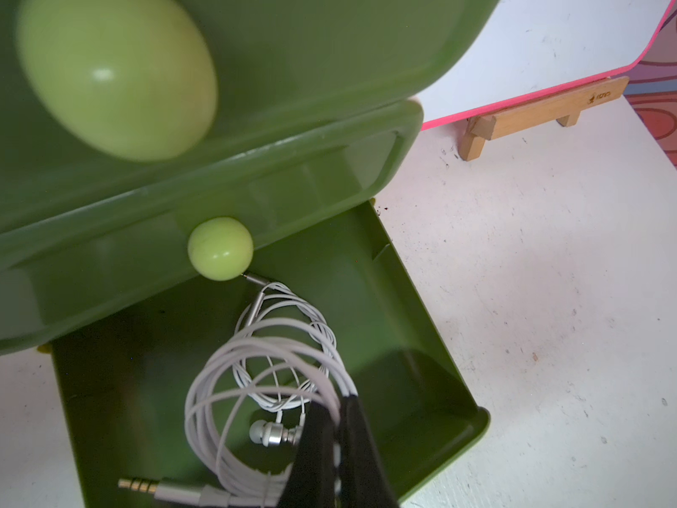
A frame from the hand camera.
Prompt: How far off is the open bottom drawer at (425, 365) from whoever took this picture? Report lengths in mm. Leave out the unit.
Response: 213

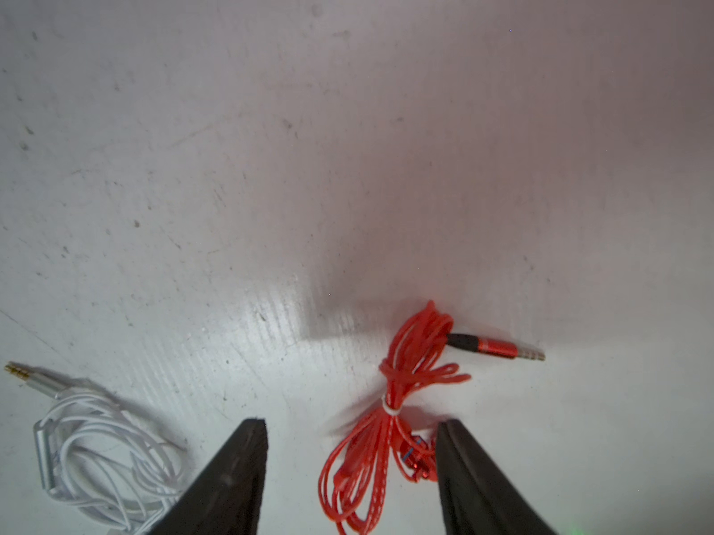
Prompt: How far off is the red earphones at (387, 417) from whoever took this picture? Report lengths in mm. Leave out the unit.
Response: 125

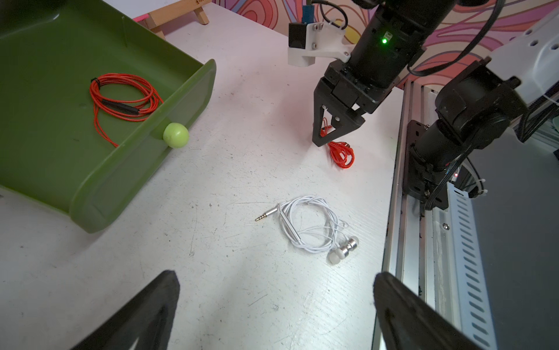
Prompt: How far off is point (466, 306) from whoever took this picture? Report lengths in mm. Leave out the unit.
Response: 232

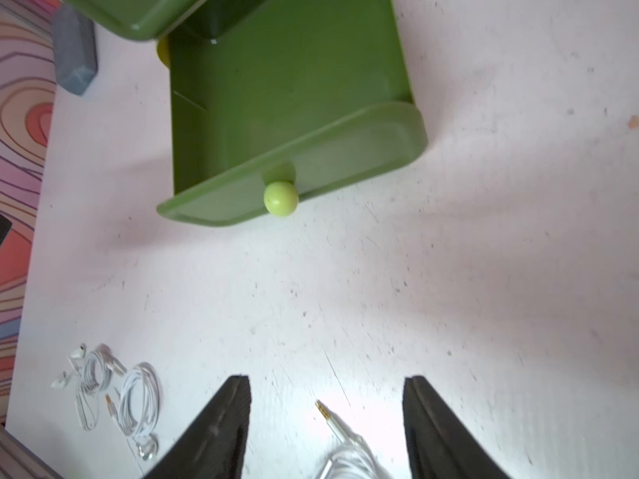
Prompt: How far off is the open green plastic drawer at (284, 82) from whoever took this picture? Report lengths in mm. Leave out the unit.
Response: 238

